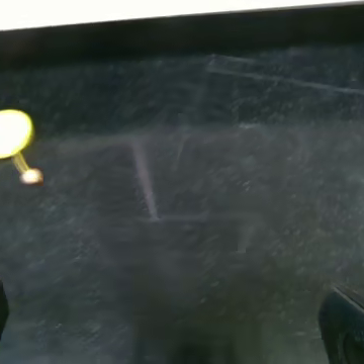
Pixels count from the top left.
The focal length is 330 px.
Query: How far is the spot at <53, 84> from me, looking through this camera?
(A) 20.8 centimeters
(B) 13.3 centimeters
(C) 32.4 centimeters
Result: (C) 32.4 centimeters
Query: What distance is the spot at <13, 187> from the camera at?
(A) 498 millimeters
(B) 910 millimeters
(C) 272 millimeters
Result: (C) 272 millimeters
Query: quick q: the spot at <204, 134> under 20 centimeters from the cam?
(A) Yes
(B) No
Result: (B) No
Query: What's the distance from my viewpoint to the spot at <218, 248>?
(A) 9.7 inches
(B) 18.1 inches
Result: (A) 9.7 inches
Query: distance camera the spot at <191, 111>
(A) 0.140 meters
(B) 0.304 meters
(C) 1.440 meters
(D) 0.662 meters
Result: (B) 0.304 meters
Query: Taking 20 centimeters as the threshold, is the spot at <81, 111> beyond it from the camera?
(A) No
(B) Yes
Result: (B) Yes
